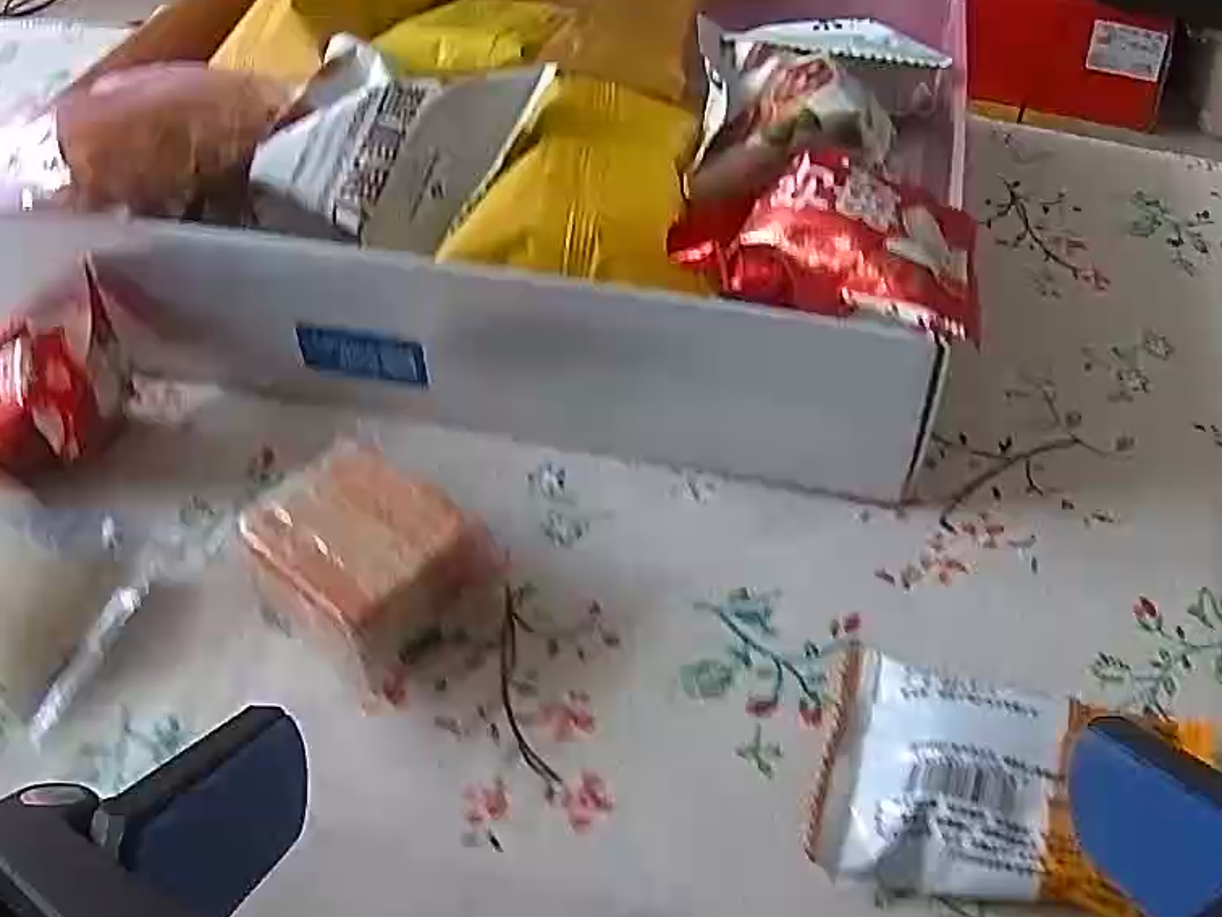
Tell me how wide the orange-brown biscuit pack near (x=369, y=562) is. 4.9 centimeters.
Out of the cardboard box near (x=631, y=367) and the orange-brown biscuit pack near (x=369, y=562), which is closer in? The orange-brown biscuit pack.
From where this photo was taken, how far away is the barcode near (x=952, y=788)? 20.0 centimeters.
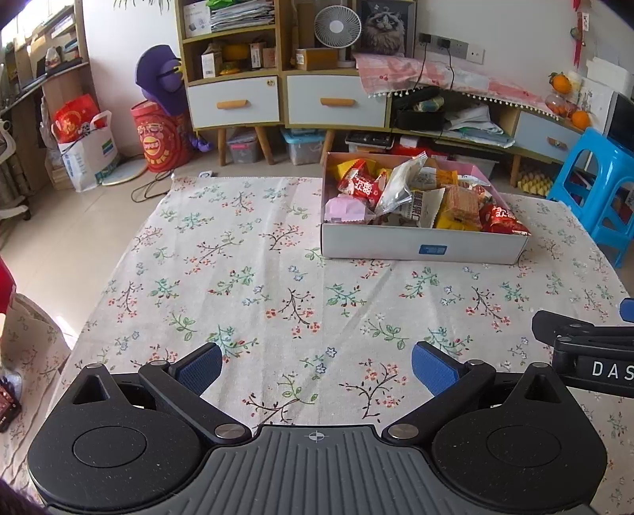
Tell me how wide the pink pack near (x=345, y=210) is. 4.4 centimeters.
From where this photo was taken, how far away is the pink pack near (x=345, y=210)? 28.5 centimeters.
